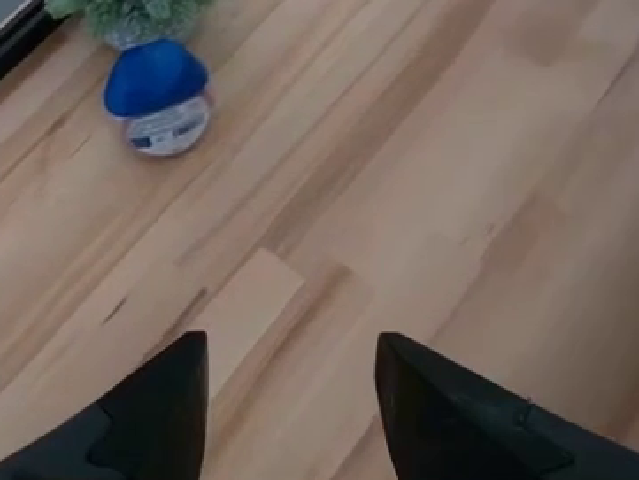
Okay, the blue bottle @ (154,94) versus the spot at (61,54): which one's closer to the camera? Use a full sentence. From the camera's viewpoint, the closer of the blue bottle @ (154,94) and the spot at (61,54) is the blue bottle @ (154,94).
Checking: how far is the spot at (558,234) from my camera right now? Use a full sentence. From the viewpoint of this photo, the spot at (558,234) is 45.2 centimetres away.
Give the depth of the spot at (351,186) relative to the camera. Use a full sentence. From the look of it, the spot at (351,186) is 44.5 centimetres from the camera.
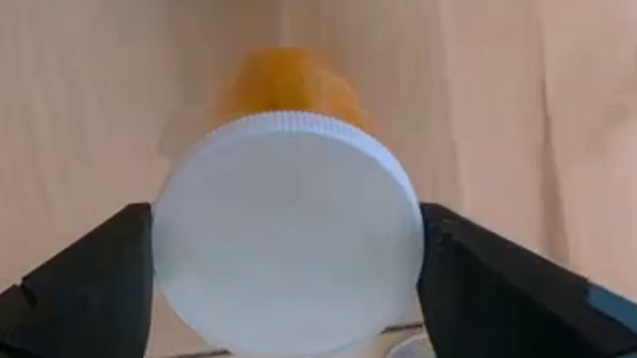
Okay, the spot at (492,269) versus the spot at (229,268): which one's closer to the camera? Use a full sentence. From the camera's viewpoint, the closer of the spot at (492,269) and the spot at (229,268) is the spot at (492,269).
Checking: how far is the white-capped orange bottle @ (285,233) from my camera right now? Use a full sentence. From the viewpoint of this photo, the white-capped orange bottle @ (285,233) is 10.3 centimetres away.
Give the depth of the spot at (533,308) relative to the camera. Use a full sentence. From the look of it, the spot at (533,308) is 7.6 centimetres from the camera.
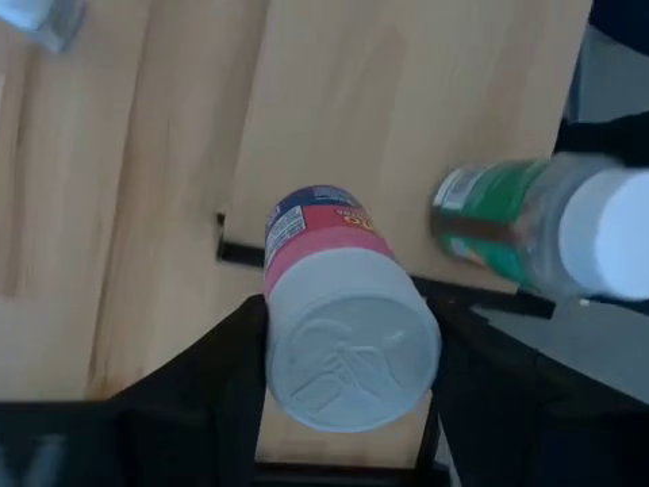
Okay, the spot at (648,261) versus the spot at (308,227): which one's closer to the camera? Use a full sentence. From the camera's viewpoint, the closer of the spot at (648,261) and the spot at (308,227) is the spot at (308,227).
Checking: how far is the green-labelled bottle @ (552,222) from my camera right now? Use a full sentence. From the viewpoint of this photo, the green-labelled bottle @ (552,222) is 18.7 centimetres away.
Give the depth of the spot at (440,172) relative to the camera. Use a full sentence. From the look of it, the spot at (440,172) is 27.6 centimetres from the camera.
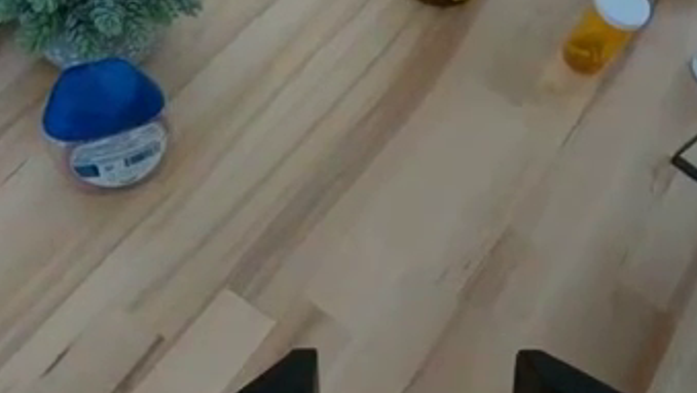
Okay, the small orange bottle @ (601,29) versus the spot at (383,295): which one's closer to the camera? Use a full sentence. From the camera's viewpoint, the closer of the small orange bottle @ (601,29) and the spot at (383,295) is the spot at (383,295).
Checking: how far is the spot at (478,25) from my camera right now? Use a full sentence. From the viewpoint of this photo, the spot at (478,25) is 59.2 centimetres away.
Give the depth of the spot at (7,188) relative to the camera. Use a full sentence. From the look of it, the spot at (7,188) is 44.5 centimetres from the camera.
